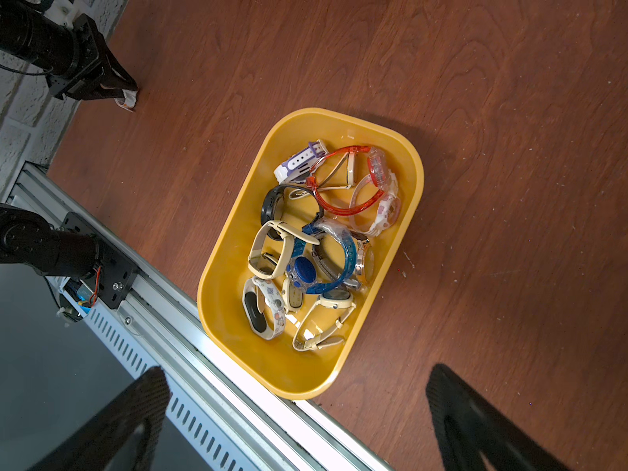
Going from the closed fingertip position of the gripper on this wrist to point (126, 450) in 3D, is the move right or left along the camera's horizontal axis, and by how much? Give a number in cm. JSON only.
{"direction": "left", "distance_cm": 5.0}

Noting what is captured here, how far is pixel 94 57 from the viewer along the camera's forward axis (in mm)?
349

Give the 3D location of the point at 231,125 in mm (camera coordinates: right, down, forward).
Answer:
(-118, -145, 368)

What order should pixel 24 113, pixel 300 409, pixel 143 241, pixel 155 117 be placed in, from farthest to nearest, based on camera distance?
pixel 24 113
pixel 155 117
pixel 143 241
pixel 300 409

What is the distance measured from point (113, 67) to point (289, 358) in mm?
470

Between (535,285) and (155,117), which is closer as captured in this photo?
(535,285)

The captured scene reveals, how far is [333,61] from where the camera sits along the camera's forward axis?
0.34 m

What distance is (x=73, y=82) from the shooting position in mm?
356

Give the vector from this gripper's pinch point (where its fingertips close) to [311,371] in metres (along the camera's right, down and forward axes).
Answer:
(0.002, 0.074, 0.165)

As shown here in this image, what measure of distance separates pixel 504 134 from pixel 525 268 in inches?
4.91

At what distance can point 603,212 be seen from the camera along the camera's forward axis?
24.8 cm

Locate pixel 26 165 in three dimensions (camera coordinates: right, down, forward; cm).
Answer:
(-59.5, -13.5, 50.8)

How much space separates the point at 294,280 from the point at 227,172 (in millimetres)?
179

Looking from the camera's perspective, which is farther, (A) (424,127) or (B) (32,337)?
(B) (32,337)

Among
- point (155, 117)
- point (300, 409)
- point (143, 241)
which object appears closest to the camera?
point (300, 409)

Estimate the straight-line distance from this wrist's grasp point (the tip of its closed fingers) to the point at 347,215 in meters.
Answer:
0.19

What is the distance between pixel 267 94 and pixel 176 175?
6.82 inches

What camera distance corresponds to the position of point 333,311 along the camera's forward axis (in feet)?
0.95

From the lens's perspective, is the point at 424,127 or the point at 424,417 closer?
the point at 424,417

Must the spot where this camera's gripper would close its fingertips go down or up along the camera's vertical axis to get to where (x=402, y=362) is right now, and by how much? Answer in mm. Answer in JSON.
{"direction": "down", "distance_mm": 69}

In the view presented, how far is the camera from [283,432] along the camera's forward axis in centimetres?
29.5

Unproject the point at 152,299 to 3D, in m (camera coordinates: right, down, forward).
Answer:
(-0.231, 0.085, 0.366)

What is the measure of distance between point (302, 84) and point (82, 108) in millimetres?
438

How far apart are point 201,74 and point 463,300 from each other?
0.45m

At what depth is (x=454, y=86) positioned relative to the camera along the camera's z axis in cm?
29.7

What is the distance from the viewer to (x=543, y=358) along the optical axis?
243mm

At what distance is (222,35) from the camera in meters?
0.40
